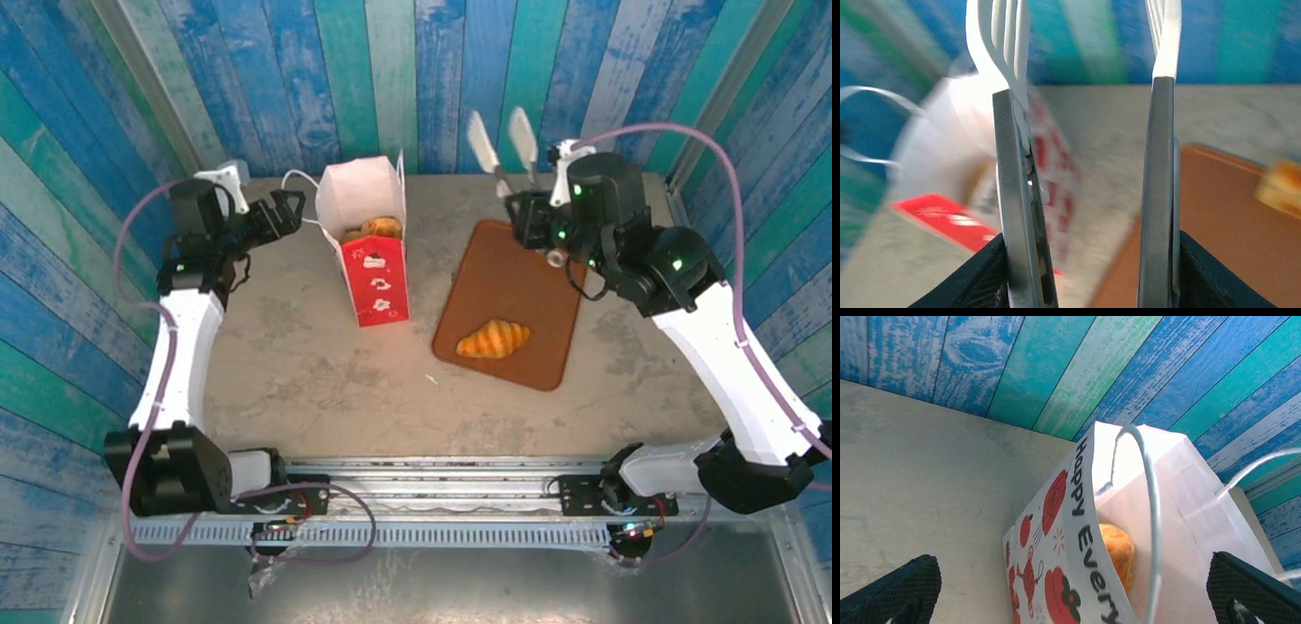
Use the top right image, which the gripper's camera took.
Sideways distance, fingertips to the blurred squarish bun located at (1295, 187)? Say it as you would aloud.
twenty-seven centimetres to the right

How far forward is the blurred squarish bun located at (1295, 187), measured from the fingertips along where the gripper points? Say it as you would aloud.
twenty-six centimetres

